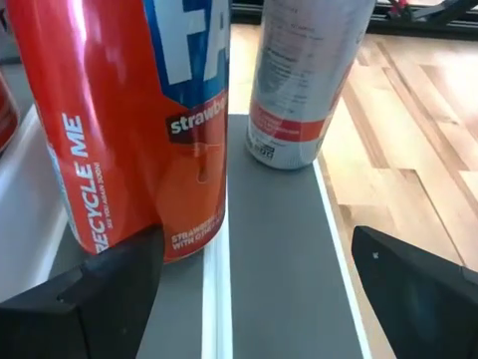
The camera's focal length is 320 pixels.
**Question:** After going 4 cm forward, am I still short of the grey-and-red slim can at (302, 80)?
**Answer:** yes

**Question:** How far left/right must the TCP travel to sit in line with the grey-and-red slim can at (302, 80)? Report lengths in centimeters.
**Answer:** right: 2.9 cm

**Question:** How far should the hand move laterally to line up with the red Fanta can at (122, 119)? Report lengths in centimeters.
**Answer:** left: 3.8 cm

